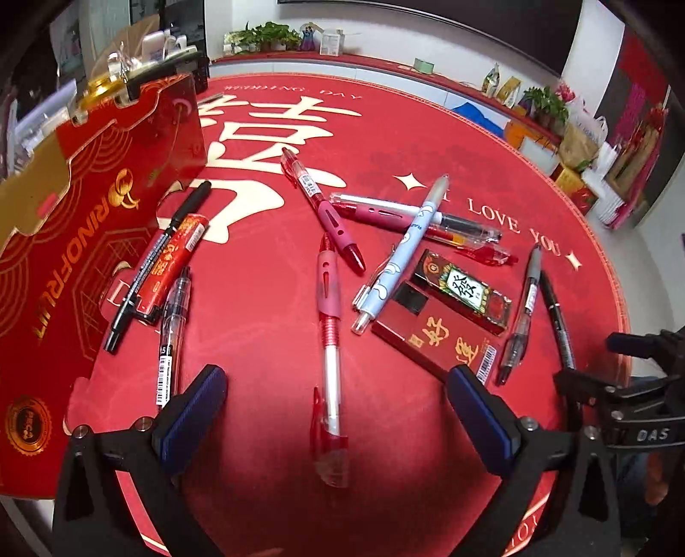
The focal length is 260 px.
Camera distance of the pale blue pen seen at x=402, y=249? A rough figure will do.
Approx. 14 centimetres.
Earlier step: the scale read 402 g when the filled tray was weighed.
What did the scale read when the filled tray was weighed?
402 g
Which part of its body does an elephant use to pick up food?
An elephant uses its trunk to pick up food.
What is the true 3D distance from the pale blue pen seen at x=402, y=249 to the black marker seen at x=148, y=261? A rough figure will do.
Approx. 15 centimetres.
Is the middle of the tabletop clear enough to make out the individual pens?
Yes, the pens in the middle are clear enough to tell apart.
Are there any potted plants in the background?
Yes, there are green plants in the background.
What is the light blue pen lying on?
The red round tabletop.
